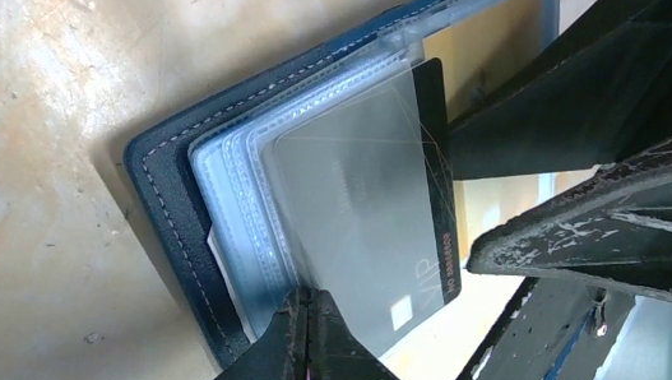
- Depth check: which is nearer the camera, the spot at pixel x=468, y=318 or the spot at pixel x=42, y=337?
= spot at pixel x=42, y=337
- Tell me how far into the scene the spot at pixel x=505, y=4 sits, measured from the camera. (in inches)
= 6.7
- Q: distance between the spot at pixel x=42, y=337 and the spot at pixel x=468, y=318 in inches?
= 6.8
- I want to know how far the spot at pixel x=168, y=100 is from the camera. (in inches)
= 4.9
